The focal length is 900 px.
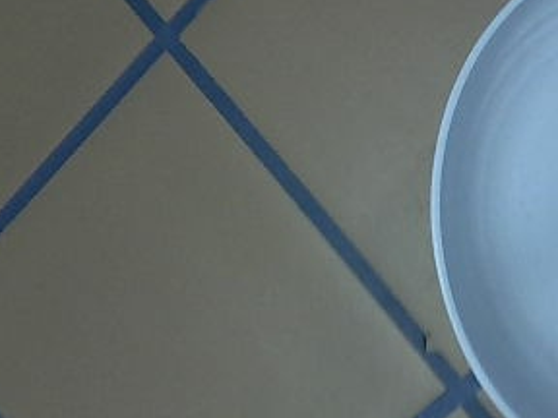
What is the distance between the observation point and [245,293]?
47.8 cm

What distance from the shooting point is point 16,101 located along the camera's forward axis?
524 mm

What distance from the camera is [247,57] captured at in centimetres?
46.0

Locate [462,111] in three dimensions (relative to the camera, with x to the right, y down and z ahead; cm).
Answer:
(6.2, -3.3, 29.9)

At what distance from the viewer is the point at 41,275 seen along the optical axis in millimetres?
531

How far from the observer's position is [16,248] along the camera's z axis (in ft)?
1.761

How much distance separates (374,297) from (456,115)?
17.0cm

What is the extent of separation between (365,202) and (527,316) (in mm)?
133

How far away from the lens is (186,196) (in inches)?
19.09

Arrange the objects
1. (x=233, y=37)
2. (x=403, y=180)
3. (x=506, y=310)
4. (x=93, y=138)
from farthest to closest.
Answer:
1. (x=93, y=138)
2. (x=233, y=37)
3. (x=403, y=180)
4. (x=506, y=310)

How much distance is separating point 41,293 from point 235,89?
0.552 feet

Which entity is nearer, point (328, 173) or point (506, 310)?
point (506, 310)

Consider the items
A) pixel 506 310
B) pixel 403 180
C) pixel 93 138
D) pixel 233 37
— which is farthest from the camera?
pixel 93 138

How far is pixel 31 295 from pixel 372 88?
0.236 m

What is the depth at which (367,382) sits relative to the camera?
17.91 inches

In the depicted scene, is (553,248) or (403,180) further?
(403,180)

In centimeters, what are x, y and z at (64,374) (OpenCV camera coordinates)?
(-11.9, 9.3, 53.3)

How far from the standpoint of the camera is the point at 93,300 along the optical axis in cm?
51.9

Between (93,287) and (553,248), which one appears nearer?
(553,248)

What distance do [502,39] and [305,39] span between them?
0.527 ft

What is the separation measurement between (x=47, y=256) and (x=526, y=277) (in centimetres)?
29.6

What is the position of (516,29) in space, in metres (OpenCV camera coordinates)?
(0.082, -0.063, 0.303)

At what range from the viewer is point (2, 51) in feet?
1.716
